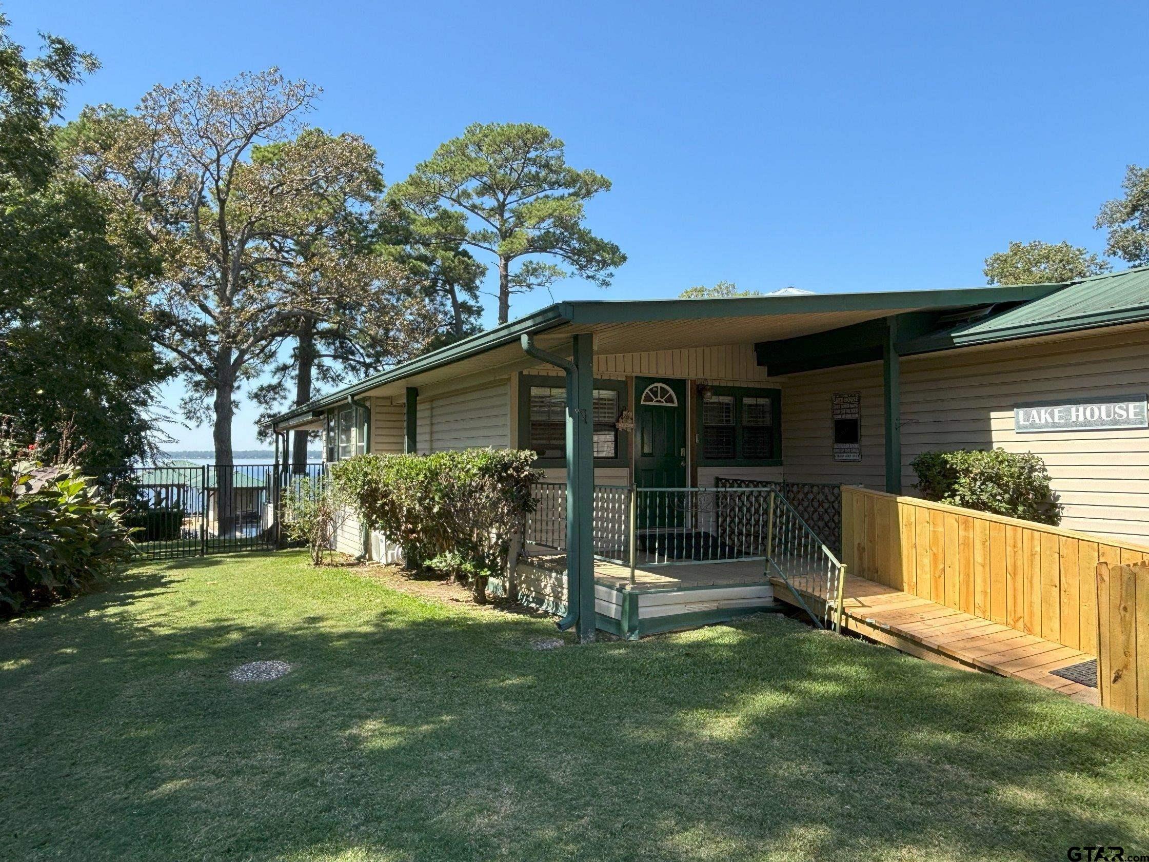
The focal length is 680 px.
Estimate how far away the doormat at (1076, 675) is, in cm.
431.2
